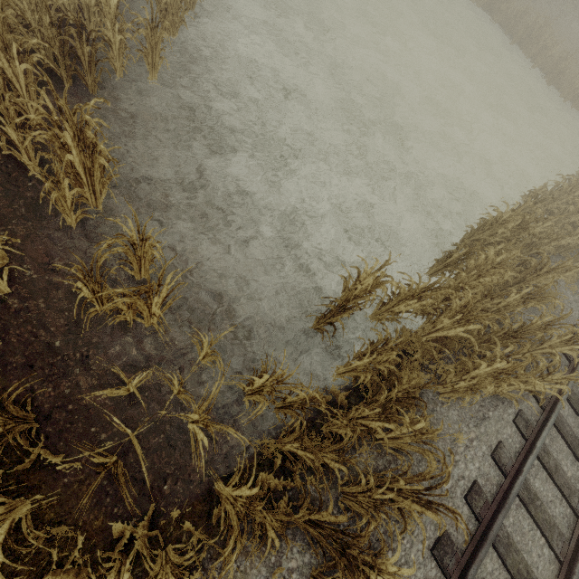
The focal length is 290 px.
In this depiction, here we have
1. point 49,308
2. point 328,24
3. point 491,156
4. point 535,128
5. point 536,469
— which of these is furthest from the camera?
point 535,128

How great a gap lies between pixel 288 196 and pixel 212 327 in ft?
12.0

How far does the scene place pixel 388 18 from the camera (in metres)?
14.3

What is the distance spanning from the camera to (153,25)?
557 centimetres

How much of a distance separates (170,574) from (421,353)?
524 cm

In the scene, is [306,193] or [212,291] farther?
[306,193]

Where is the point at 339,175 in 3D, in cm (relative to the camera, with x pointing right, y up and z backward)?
(138, 314, -795)

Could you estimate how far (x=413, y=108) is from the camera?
11.5 meters

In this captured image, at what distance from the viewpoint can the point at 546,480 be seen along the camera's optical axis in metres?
5.52

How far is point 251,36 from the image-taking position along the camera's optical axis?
342 inches

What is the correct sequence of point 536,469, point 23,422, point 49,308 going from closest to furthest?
point 23,422 < point 49,308 < point 536,469

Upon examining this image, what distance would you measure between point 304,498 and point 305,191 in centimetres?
615

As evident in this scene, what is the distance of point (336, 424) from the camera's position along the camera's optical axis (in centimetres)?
455

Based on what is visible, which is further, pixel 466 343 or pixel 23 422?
pixel 466 343

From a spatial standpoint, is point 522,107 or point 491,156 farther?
point 522,107

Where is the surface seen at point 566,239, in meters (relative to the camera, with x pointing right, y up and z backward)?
(9.07, 1.64, -9.47)

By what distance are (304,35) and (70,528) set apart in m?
13.7

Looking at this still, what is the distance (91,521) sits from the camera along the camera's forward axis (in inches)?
135

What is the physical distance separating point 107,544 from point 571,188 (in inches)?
635

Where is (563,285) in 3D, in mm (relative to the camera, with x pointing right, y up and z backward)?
(8523, 127, -9016)

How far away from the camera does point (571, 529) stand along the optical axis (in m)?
5.31

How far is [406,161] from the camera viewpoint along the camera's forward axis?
9.70 metres

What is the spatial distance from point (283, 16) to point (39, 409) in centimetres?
1290
